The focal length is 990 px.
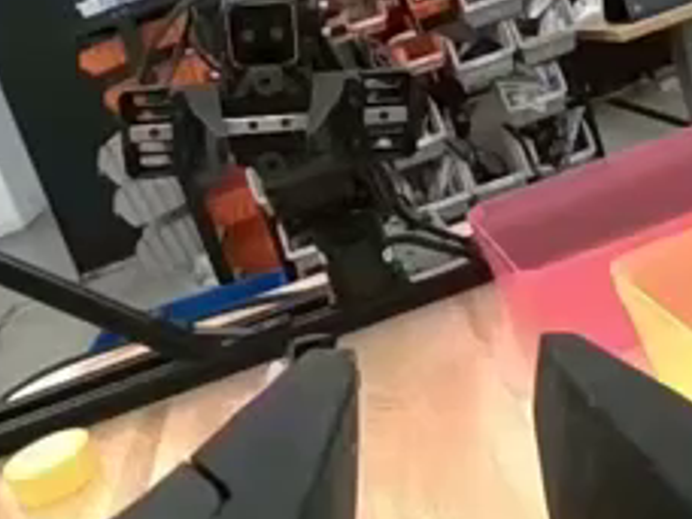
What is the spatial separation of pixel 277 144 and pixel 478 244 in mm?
199

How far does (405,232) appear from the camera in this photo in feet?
2.672

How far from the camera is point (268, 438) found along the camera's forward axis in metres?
0.078

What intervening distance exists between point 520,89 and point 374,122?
5.977 feet

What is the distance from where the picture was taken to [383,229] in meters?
0.790

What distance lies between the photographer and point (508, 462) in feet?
1.681

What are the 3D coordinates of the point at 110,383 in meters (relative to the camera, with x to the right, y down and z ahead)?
(-0.192, 0.101, 0.808)

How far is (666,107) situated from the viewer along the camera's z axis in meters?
4.124

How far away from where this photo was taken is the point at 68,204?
4.555 m

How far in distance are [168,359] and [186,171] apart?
249 mm

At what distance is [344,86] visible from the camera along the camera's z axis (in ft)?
1.987

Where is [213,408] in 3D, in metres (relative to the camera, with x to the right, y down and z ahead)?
(-0.097, 0.108, 0.726)

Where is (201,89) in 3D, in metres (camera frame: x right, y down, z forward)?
(-0.087, -0.103, 0.587)

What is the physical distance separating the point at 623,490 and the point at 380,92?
0.548 m

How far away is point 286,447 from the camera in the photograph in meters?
0.077

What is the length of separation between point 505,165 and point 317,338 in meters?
1.755

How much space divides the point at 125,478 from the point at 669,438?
24.60 inches

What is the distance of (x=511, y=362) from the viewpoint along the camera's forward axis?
0.626m
